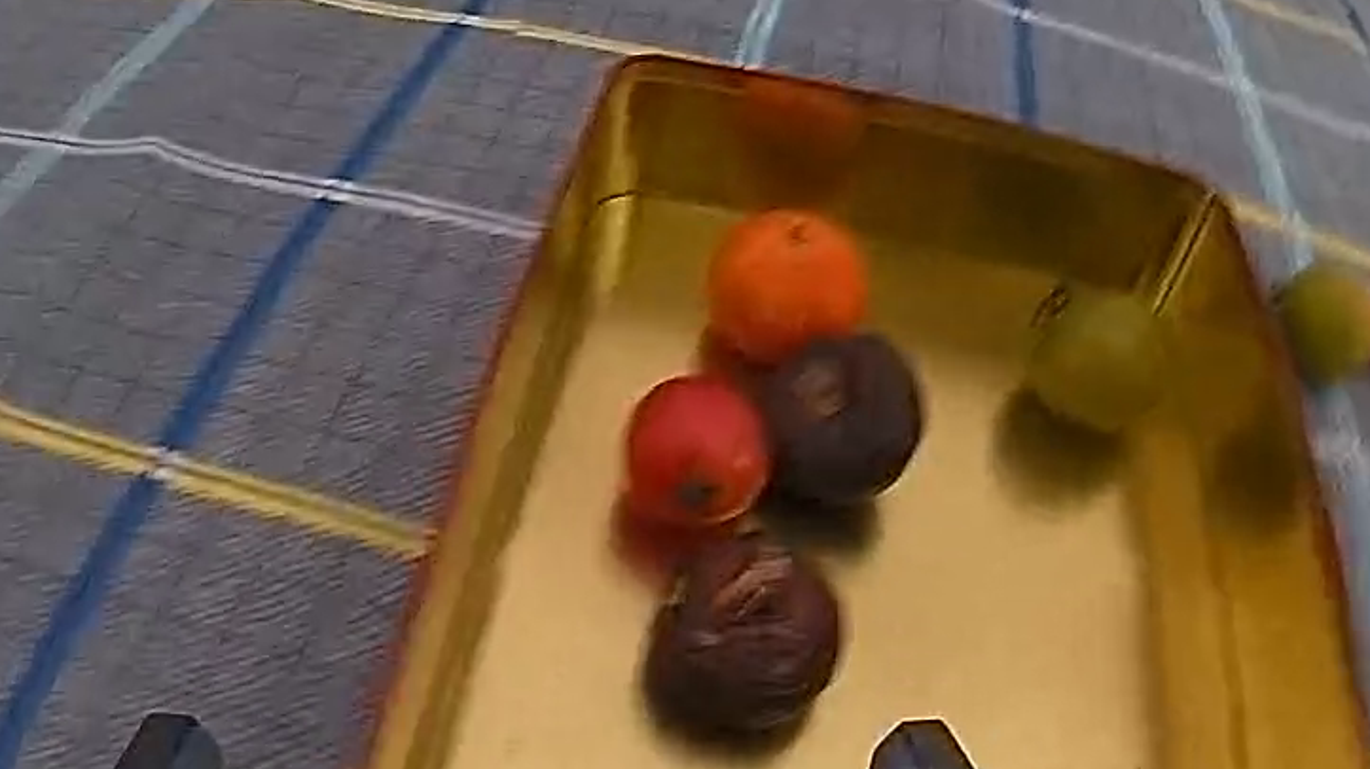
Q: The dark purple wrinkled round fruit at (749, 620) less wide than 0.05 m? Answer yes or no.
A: yes
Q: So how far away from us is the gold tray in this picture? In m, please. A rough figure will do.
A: 0.24 m
